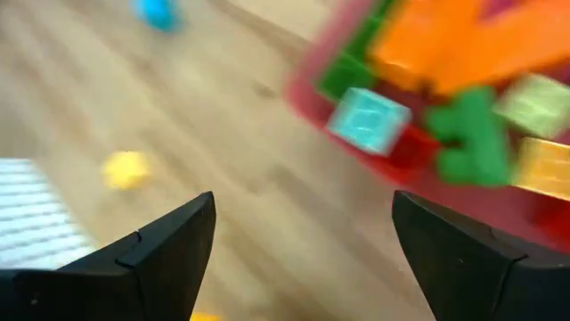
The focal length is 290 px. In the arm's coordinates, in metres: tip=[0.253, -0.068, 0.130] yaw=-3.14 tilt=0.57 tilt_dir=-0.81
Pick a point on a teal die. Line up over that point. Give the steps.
Teal die: at (370, 119)
Where the gripper would land: (365, 189)
Error right in the picture ≈ 0.012 m
Error up in the picture ≈ 0.047 m
Picture right, in the arm's axes = (cos(yaw), sin(yaw)) = (cos(-3.14), sin(-3.14)) = (-1.000, -0.002)
Picture up, in the arm's axes = (-sin(yaw), cos(yaw)) = (0.002, -1.000)
Move = error right * picture right + error up * picture up = 0.012 * (-1.000, -0.002) + 0.047 * (0.002, -1.000) = (-0.012, -0.047) m
New position = tip + move = (0.253, -0.068) + (-0.012, -0.047) = (0.241, -0.115) m
Length of the move = sqrt((-0.012)^2 + (-0.047)^2) = 0.049 m
Lined up already (within 0.02 m)? 0.049 >= 0.02, so no
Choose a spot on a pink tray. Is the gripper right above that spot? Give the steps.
Pink tray: at (521, 212)
Where the gripper would land: (365, 189)
Error right in the picture ≈ 0.104 m
Error up in the picture ≈ -0.013 m
Picture right, in the arm's axes = (cos(yaw), sin(yaw)) = (cos(-3.14), sin(-3.14)) = (-1.000, -0.002)
Picture up, in the arm's axes = (-sin(yaw), cos(yaw)) = (0.002, -1.000)
Move = error right * picture right + error up * picture up = 0.104 * (-1.000, -0.002) + (-0.013) * (0.002, -1.000) = (-0.104, 0.013) m
New position = tip + move = (0.253, -0.068) + (-0.104, 0.013) = (0.149, -0.055) m
Length of the move = sqrt((-0.104)^2 + 0.013^2) = 0.105 m
Lined up (within 0.02 m)? 0.105 >= 0.02, so no
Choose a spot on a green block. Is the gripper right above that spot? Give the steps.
Green block: at (464, 123)
Where the gripper would land: (365, 189)
Error right in the picture ≈ 0.066 m
Error up in the picture ≈ 0.045 m
Picture right, in the arm's axes = (cos(yaw), sin(yaw)) = (cos(-3.14), sin(-3.14)) = (-1.000, -0.002)
Picture up, in the arm's axes = (-sin(yaw), cos(yaw)) = (0.002, -1.000)
Move = error right * picture right + error up * picture up = 0.066 * (-1.000, -0.002) + 0.045 * (0.002, -1.000) = (-0.066, -0.045) m
New position = tip + move = (0.253, -0.068) + (-0.066, -0.045) = (0.187, -0.113) m
Length of the move = sqrt((-0.066)^2 + (-0.045)^2) = 0.080 m
Lined up (within 0.02 m)? 0.080 >= 0.02, so no
